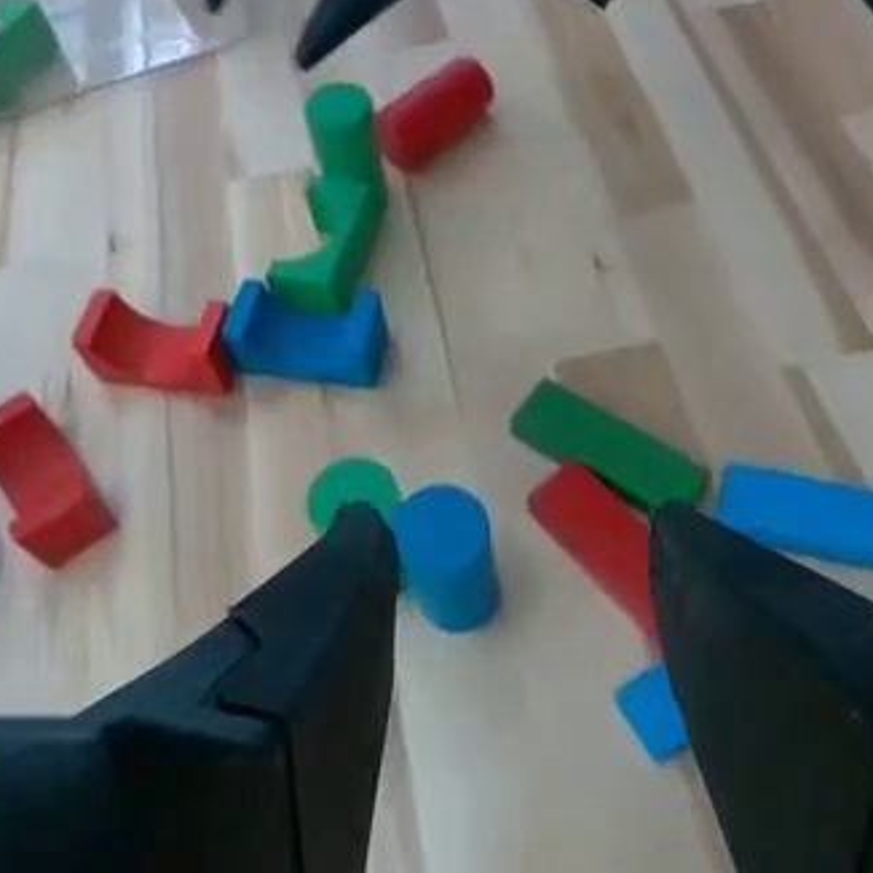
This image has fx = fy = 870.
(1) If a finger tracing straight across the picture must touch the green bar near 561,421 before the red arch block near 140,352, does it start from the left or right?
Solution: right
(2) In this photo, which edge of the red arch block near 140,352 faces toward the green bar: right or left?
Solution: right
